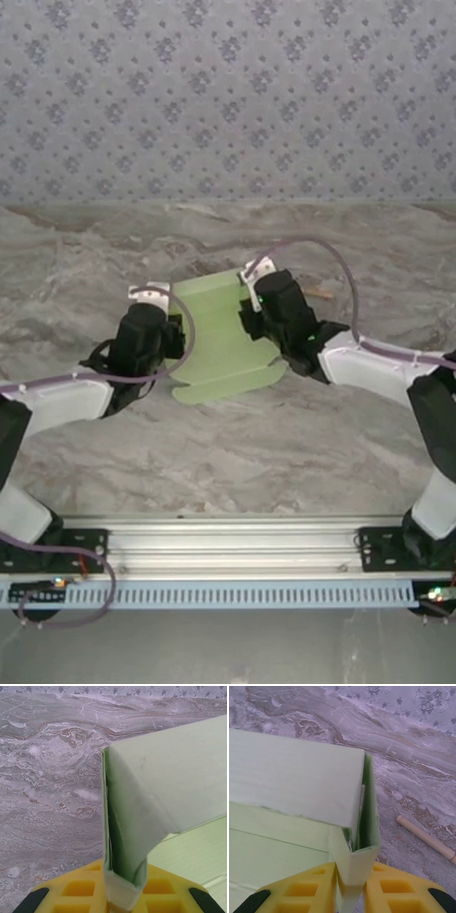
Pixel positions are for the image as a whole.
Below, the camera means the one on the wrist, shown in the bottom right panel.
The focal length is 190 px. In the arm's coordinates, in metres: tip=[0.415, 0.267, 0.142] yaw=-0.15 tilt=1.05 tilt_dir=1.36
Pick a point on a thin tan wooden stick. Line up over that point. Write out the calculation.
Thin tan wooden stick: pixel (446, 853)
Spot straight below the gripper: (349, 869)
Gap right in the picture ≈ 0.130 m
Gap up in the picture ≈ 0.048 m
Picture right, in the arm's axes = (cos(yaw), sin(yaw)) = (cos(-0.15), sin(-0.15)) = (0.989, -0.149)
Picture up, in the arm's axes = (-sin(yaw), cos(yaw)) = (0.149, 0.989)
Move = gap right × picture right + gap up × picture up = 0.130 × (0.989, -0.149) + 0.048 × (0.149, 0.989) = (0.136, 0.028) m
New position = tip + move = (0.415, 0.267) + (0.136, 0.028) = (0.551, 0.295) m
Length of the move = √(0.136² + 0.028²) = 0.139 m
Lined up already (within 0.02 m)? 0.139 ≥ 0.02, so no
